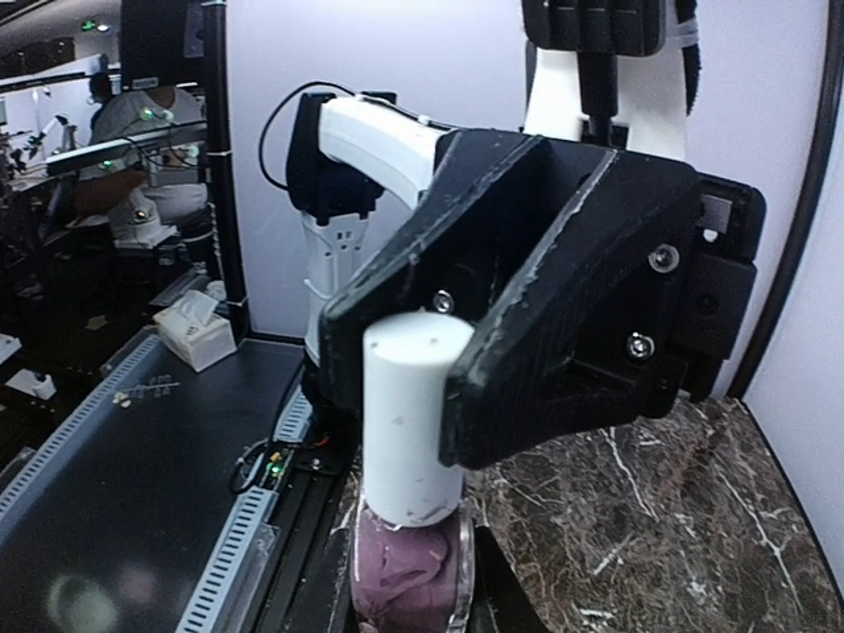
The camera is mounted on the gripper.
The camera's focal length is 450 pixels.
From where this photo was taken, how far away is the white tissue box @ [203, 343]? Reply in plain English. Looks like 28.9 in.
